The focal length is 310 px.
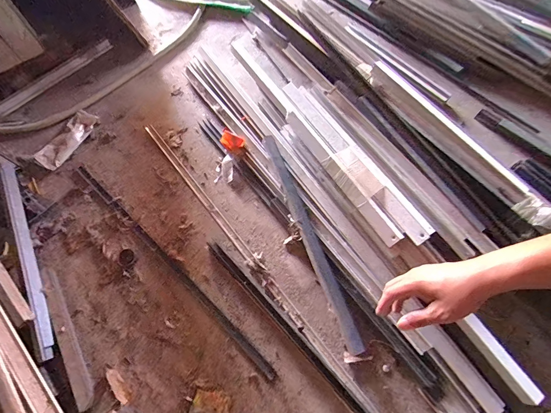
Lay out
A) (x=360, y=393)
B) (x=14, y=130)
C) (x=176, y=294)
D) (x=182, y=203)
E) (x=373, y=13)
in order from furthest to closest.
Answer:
(x=373, y=13), (x=14, y=130), (x=182, y=203), (x=176, y=294), (x=360, y=393)

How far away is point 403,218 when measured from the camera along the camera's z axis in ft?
1.979

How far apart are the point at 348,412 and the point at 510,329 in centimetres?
37.1

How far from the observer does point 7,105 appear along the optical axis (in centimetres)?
90.0

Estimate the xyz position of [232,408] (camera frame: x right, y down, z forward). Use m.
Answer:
(-0.080, 0.378, 0.583)

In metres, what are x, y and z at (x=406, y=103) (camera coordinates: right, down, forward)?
(0.300, -0.236, 0.713)

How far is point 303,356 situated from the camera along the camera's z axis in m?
0.618

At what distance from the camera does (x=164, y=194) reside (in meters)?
0.778

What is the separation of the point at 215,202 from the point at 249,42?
1.941 feet

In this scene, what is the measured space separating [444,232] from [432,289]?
0.824ft

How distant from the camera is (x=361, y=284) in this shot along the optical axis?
65.3cm

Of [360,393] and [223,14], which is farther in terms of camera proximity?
[223,14]

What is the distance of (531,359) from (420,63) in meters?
0.829

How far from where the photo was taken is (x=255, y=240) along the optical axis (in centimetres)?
73.0

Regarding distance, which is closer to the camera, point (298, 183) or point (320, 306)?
point (320, 306)

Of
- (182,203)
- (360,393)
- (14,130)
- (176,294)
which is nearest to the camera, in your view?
(360,393)

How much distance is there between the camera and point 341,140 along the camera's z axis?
694 mm

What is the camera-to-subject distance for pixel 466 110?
90.6 centimetres

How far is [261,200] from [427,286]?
17.38 inches

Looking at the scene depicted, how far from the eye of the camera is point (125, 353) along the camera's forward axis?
61.6cm

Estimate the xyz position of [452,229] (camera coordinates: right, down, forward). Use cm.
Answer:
(35.5, 4.5, 62.3)

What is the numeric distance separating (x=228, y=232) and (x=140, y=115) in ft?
1.527

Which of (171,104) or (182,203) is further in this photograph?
(171,104)
